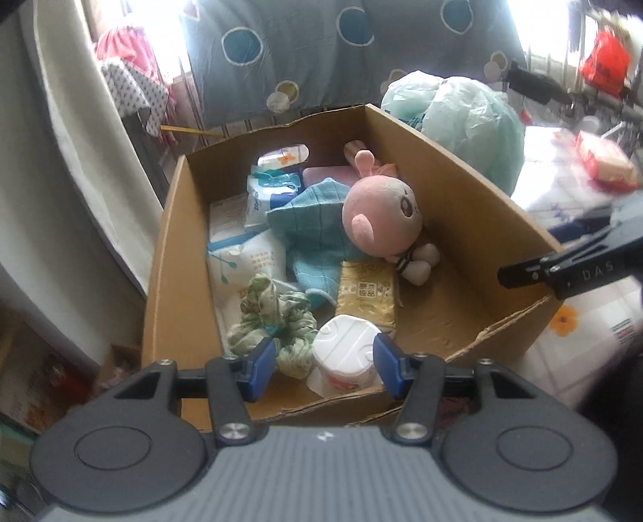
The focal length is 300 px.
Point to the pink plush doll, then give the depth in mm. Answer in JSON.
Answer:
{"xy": [382, 214], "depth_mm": 279}

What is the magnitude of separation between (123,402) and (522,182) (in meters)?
0.527

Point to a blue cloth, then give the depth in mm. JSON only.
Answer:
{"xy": [317, 229], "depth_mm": 348}

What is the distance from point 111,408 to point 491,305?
0.958ft

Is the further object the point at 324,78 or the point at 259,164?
the point at 324,78

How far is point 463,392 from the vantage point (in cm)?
8.7

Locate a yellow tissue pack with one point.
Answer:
[368,290]

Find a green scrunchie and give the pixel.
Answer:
(273,317)

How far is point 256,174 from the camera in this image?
41.6 centimetres

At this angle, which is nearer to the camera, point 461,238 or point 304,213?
point 461,238

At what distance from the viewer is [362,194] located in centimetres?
28.9

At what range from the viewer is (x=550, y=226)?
1.053 ft

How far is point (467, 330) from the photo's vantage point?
0.255m

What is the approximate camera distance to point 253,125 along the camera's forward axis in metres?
1.524

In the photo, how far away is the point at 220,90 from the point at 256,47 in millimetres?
309

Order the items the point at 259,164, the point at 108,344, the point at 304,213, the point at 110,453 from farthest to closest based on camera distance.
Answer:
1. the point at 108,344
2. the point at 259,164
3. the point at 304,213
4. the point at 110,453

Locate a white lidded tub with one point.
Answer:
[346, 353]

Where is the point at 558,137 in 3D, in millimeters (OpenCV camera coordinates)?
(571, -332, 491)

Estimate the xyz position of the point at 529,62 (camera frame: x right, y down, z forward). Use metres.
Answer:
(1.255, -1.279, 1.106)

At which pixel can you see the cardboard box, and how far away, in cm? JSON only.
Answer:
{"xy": [474, 188], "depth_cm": 23.2}

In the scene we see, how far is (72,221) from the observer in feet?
1.829

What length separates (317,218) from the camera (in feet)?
1.130

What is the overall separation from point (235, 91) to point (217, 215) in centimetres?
130.2
